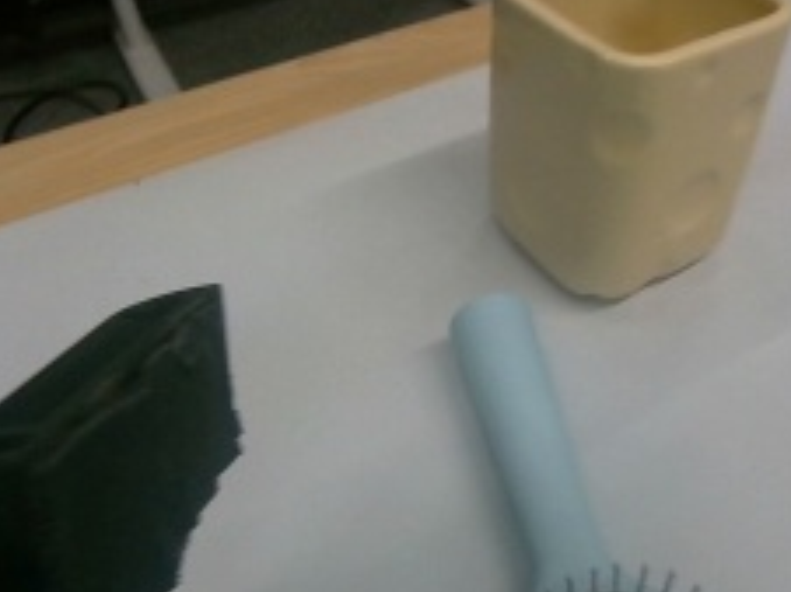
Prompt: To set a cup at the far right of the pair in the image, next to which object should it go, the cup or the handle?
Response: The cup

Prompt: Of right or left, which half of the picture contains the cup?
Response: Right

Prompt: Cropping away the upper part of the picture bit by bit, which of the handle or the cup is the last to remain?
Response: The handle

Prompt: If the robot collected items in top-down order as shown in the photo, which of the handle or the cup would be collected later?
Response: The handle

